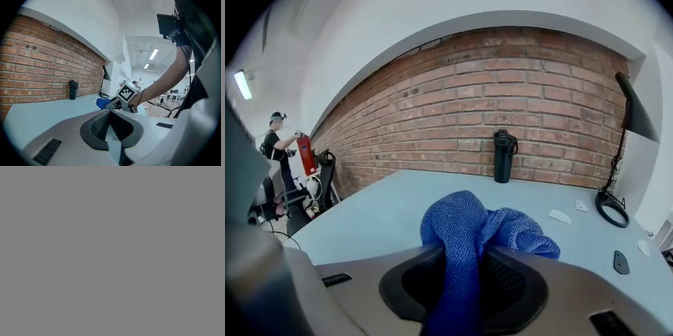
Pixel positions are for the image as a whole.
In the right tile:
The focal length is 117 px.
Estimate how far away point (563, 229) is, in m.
0.244
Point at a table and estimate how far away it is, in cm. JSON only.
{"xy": [371, 211], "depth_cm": 33.8}
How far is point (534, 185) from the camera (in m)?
0.463
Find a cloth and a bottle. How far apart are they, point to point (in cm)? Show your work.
Cloth: pixel (469, 223), depth ≈ 9.4 cm
Bottle: pixel (504, 156), depth ≈ 44.1 cm
Offset in the image plane ≈ 20.5 cm
Depth offset = 44.1 - 9.4 = 34.7 cm
Straight-line distance = sqrt(offset in the image plane^2 + depth offset^2) = sqrt(20.5^2 + 34.7^2) = 40.3 cm
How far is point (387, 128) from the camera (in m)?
0.647
